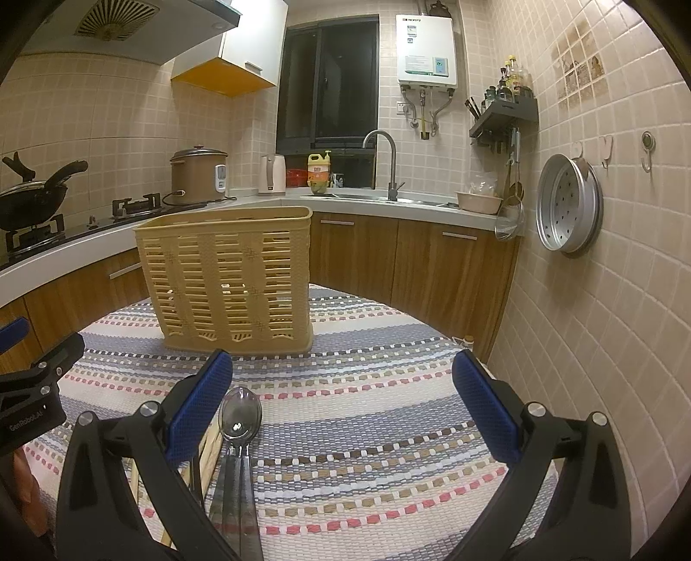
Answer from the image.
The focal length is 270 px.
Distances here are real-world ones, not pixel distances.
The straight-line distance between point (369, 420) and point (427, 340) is 5.6 inches.
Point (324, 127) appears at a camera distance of 62.7 inches.
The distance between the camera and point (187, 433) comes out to 2.5 inches.
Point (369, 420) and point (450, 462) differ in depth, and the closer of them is point (450, 462).
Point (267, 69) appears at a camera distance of 43.6 inches.
